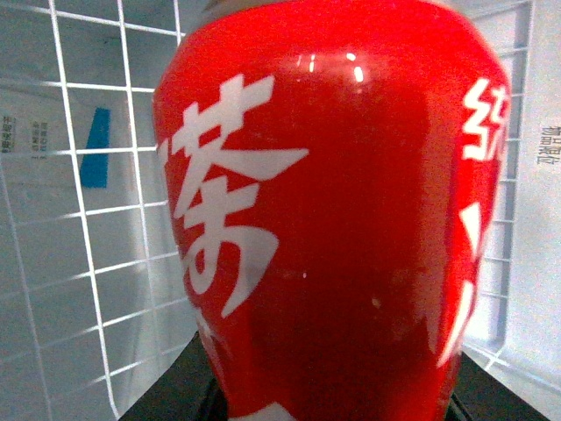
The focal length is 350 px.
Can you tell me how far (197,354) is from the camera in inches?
2.96

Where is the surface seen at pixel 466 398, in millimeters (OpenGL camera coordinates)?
(35, -34, -64)

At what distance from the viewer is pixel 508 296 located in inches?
14.81

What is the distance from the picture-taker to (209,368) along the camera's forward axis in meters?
0.072

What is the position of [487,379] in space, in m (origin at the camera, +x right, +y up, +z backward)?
(0.041, -0.033, -0.069)

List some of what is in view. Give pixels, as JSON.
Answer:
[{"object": "drink bottle", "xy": [333, 220]}]

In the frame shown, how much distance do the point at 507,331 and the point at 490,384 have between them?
390mm

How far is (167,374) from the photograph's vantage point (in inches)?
2.74

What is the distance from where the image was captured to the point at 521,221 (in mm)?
356

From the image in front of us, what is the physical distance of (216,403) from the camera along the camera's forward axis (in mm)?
65

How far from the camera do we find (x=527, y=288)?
1.190 feet

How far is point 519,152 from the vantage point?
0.347m
